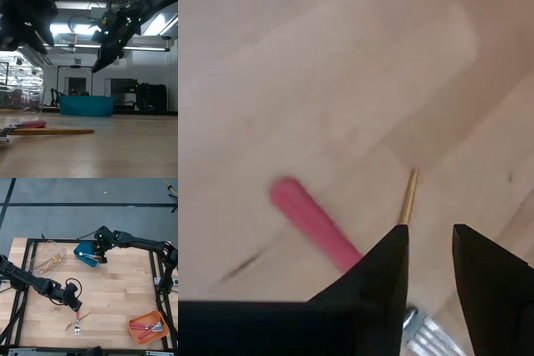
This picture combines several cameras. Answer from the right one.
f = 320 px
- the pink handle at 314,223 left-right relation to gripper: left
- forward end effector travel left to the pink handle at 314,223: 3.5 inches
